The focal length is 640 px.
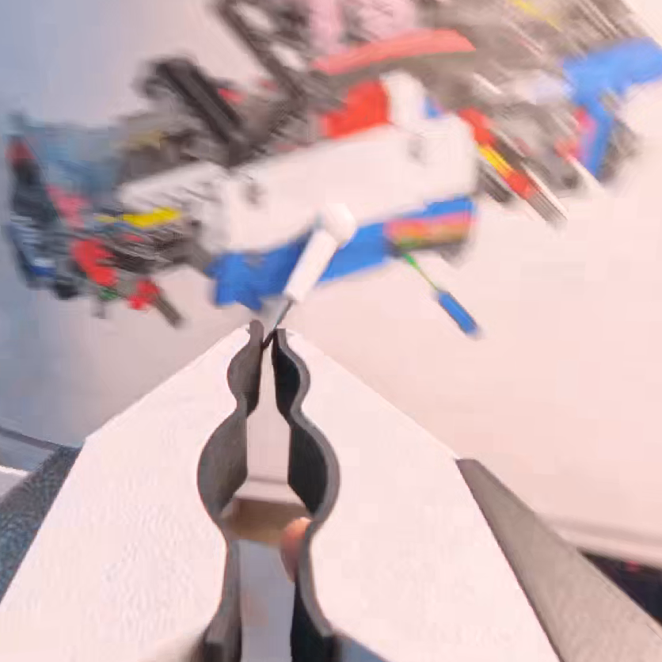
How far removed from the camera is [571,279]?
16.6 centimetres

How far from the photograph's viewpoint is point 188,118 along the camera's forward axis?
168 mm

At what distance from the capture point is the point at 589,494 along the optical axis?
0.17 meters

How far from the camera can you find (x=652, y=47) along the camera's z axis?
0.16 m

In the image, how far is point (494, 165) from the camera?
165mm

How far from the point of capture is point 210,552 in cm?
7.5
